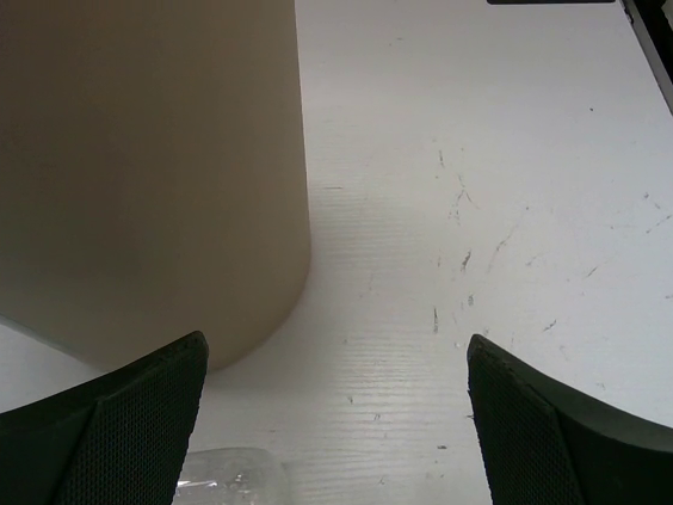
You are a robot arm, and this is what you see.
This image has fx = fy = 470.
Input: Tool tip moves 23 millimetres along its heading. Still short of the bin located at column 128, row 167 afterwards? Return a boolean.
Output: False
Input: How far left or right of the fingertips is the bin located at column 128, row 167? (in mm)
Output: Left 49 millimetres.
